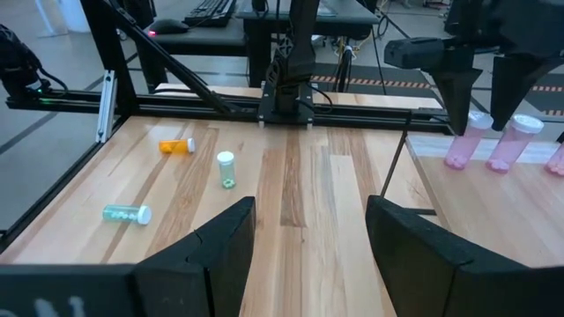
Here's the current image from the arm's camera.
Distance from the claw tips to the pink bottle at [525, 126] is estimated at 285 mm.
